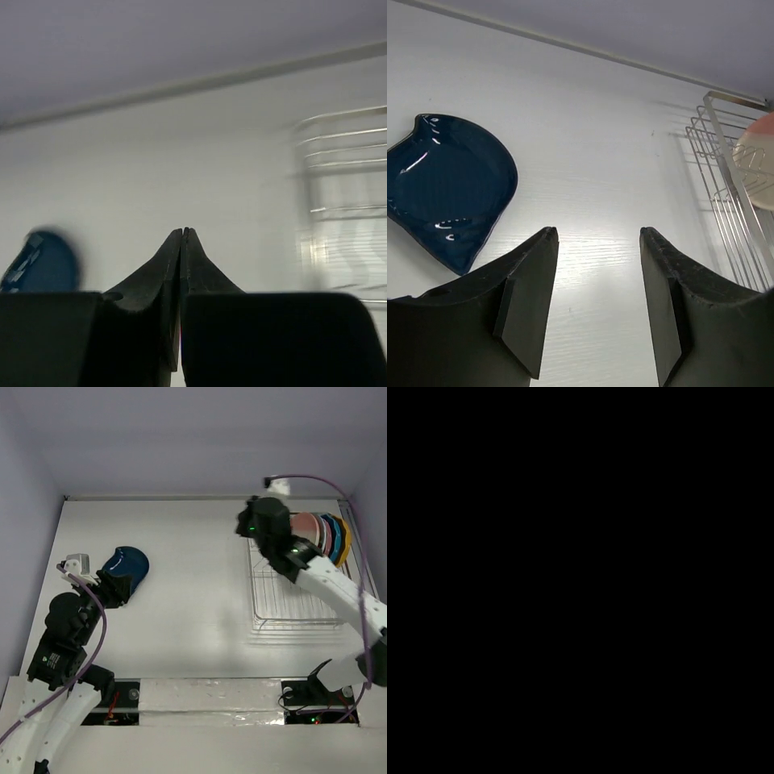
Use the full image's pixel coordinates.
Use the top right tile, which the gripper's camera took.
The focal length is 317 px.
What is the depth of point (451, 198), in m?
0.374
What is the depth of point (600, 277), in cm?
43.1
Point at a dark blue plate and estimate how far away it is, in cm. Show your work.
Location: (443, 187)
Endpoints: (408, 232), (493, 135)
Size in the image = √((493 - 408)² + (232 - 135)²) = 129 px
Real size ≈ 15.9 cm
Depth = focal length × real size / size in the image = 317 × 15.9 / 129 = 39.1 cm
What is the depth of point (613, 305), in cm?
41.9
